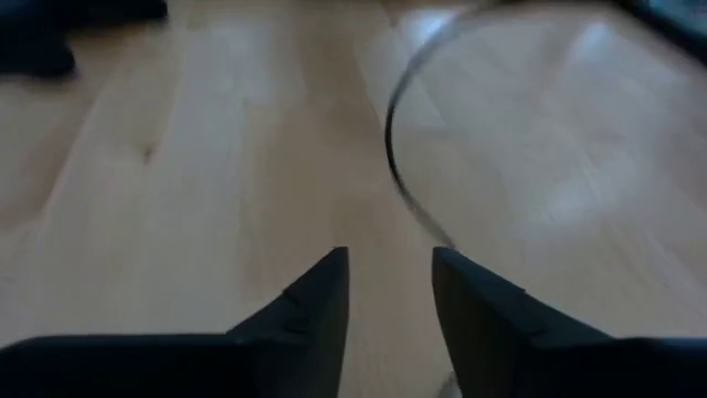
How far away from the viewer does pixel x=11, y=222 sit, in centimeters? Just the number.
15.6
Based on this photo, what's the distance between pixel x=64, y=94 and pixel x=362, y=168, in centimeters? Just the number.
18.8
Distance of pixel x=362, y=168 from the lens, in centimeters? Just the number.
20.0
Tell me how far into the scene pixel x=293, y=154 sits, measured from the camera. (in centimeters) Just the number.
20.2
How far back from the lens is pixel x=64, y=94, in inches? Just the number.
8.5
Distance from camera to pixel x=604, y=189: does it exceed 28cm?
no
